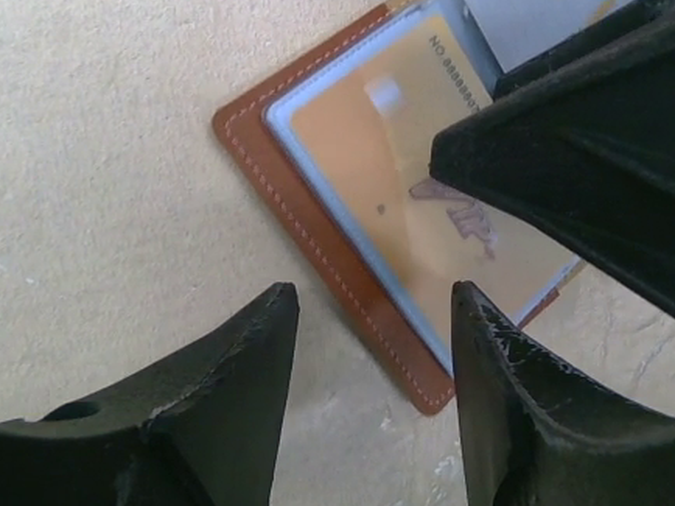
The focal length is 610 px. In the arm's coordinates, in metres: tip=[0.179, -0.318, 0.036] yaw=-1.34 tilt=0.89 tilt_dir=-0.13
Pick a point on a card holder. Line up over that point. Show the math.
Card holder: pixel (383, 327)
Going straight down, the gripper lands at: (346, 283)
Gap right in the picture ≈ 0.011 m
Gap up in the picture ≈ -0.013 m
Picture right, in the arm's axes = (cos(yaw), sin(yaw)) = (cos(-1.34), sin(-1.34)) = (0.229, -0.973)
Picture up, in the arm's axes = (-sin(yaw), cos(yaw)) = (0.973, 0.229)
Move = gap right * picture right + gap up * picture up = 0.011 * (0.229, -0.973) + (-0.013) * (0.973, 0.229) = (-0.010, -0.014) m
Target = tip + move = (0.179, -0.318) + (-0.010, -0.014) = (0.169, -0.332) m
Length of the move = sqrt((-0.010)^2 + (-0.014)^2) = 0.017 m
Lined up already (within 0.02 m)? 0.017 < 0.02, so yes
